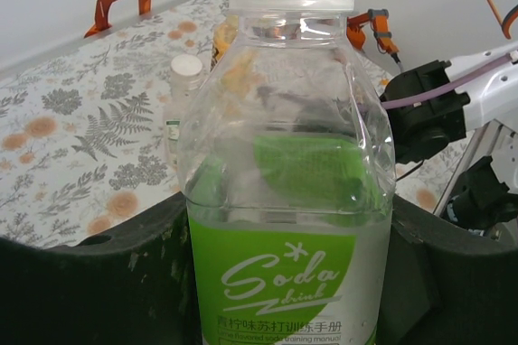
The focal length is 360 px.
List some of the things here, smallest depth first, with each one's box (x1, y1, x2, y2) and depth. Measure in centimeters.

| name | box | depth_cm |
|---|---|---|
| clear plastic bottle | [163, 54, 204, 168] | 42.5 |
| clear plastic bottle | [211, 14, 238, 70] | 52.2 |

